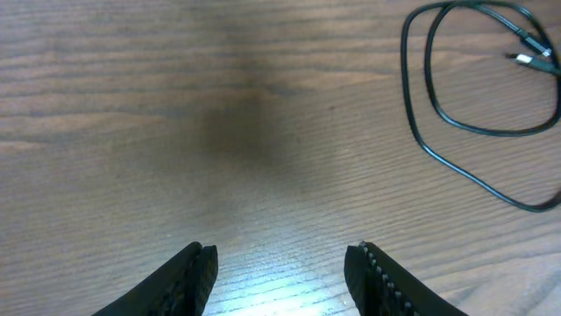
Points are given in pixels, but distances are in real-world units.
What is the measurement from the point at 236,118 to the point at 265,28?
0.081 metres

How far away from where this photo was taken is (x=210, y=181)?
0.690 feet

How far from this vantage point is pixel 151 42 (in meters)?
0.222

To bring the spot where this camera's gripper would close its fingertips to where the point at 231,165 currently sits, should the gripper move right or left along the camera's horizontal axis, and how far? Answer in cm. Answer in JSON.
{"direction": "left", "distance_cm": 3.7}

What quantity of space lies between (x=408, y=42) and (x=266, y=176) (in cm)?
17.2

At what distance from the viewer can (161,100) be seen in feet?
0.707

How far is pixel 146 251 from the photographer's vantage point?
0.197 m

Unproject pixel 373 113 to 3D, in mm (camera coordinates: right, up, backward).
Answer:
(75, 37, -235)

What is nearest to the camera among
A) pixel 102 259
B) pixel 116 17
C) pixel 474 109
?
pixel 102 259

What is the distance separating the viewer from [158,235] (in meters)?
0.200

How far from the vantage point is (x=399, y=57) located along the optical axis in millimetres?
246

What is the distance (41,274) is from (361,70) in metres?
0.277

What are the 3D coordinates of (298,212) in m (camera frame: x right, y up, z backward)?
(0.012, -0.041, -0.215)

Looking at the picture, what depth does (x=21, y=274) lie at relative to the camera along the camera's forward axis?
186 millimetres

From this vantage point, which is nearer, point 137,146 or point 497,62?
point 137,146

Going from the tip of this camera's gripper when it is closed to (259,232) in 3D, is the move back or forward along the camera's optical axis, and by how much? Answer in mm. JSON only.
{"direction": "forward", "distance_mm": 113}

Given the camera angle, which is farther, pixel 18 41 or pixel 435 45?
pixel 435 45

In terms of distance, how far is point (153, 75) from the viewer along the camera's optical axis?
8.58 inches

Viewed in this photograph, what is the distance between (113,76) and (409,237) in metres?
0.259

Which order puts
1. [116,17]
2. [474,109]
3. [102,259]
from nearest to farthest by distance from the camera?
[102,259] → [116,17] → [474,109]

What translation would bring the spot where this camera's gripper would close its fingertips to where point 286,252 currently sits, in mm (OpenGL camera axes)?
(3, -35, -114)

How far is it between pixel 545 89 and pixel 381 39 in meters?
0.161

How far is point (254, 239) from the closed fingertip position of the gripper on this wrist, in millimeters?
117

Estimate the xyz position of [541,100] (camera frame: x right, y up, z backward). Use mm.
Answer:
(236, 53, -257)

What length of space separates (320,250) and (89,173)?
0.576 feet

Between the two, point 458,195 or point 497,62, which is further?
point 497,62

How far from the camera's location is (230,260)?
0.666ft
